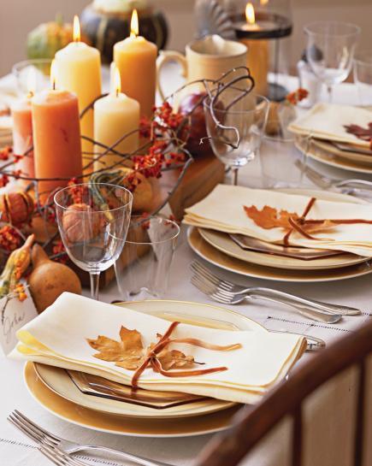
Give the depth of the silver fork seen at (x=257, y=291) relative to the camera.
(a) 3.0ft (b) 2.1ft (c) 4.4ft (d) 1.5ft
(c) 4.4ft
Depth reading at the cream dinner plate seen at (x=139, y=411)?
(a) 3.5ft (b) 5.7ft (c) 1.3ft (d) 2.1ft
(a) 3.5ft
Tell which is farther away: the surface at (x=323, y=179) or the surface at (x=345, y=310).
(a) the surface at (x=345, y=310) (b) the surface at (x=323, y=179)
(b) the surface at (x=323, y=179)
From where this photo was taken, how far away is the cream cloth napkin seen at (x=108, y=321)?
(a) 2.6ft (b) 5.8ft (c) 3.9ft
(c) 3.9ft
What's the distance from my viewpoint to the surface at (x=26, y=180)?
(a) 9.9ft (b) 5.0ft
(b) 5.0ft
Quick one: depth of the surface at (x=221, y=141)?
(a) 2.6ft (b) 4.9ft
(b) 4.9ft
